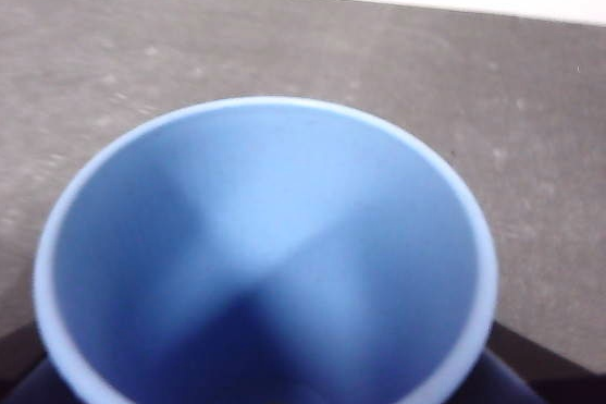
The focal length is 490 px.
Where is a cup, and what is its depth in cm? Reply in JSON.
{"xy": [254, 252], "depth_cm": 12.9}
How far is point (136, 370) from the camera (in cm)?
10.8
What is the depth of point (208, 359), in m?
0.139
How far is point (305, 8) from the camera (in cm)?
66.8
